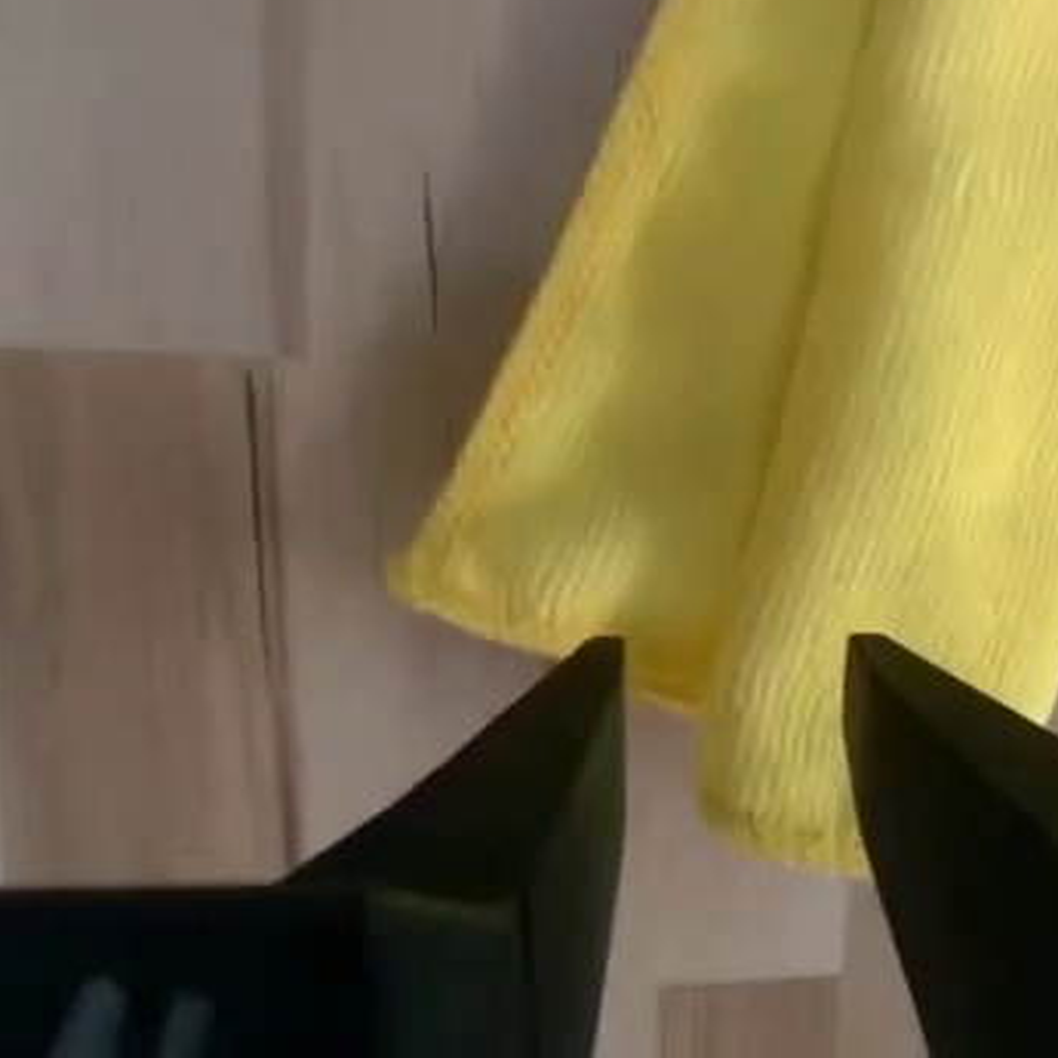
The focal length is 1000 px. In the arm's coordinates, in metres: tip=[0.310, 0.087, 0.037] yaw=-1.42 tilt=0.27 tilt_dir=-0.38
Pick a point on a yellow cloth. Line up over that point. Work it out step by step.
Yellow cloth: at (807, 441)
Where the gripper would land: (703, 630)
Offset right in the image ≈ 0.013 m
Offset up in the image ≈ 0.025 m
Image right, in the arm's axes = (cos(yaw), sin(yaw)) = (cos(-1.42), sin(-1.42)) = (0.150, -0.989)
Image up, in the arm's axes = (-sin(yaw), cos(yaw)) = (0.989, 0.150)
Move = offset right × image right + offset up × image up = 0.013 × (0.150, -0.989) + 0.025 × (0.989, 0.150) = (0.027, -0.009) m
New position = tip + move = (0.310, 0.087) + (0.027, -0.009) = (0.337, 0.078) m
Distance to move = √(0.027² + (-0.009)²) = 0.028 m
Lined up to begin with (within 0.02 m)? 0.028 ≥ 0.02, so no
